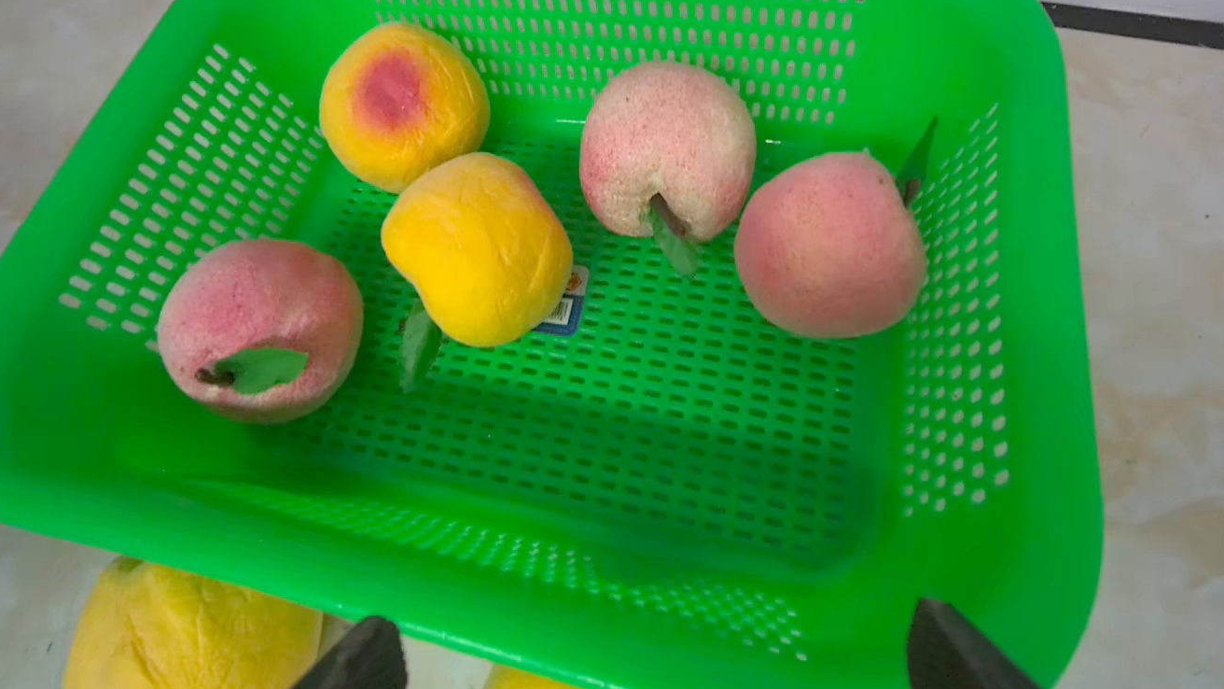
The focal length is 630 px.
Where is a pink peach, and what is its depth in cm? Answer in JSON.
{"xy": [671, 128], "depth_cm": 26.1}
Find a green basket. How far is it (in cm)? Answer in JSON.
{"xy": [665, 505], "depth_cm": 26.6}
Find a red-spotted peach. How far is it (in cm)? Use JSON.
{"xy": [260, 318], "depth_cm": 25.0}
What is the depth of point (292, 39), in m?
0.32
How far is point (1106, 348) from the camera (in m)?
0.27
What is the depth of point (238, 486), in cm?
24.0
